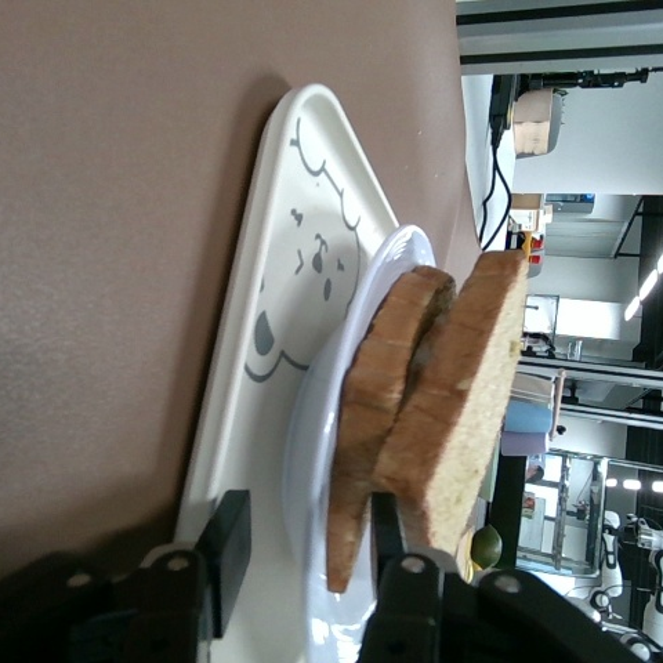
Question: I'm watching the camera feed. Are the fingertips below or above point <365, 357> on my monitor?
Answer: The fingertips appear below point <365, 357> in the photo.

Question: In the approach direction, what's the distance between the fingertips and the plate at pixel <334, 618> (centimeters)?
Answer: Around 4.1 cm forward.

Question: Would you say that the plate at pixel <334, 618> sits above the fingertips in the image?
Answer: No.

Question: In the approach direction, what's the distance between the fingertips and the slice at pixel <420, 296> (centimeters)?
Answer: Around 6.3 cm forward.

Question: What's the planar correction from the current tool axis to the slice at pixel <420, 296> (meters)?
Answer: The sideways and vertical offset from the gripper's axis to the slice at pixel <420, 296> is 0.042 m right and 0.074 m up.

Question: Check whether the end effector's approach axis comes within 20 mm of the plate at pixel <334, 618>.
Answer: No.

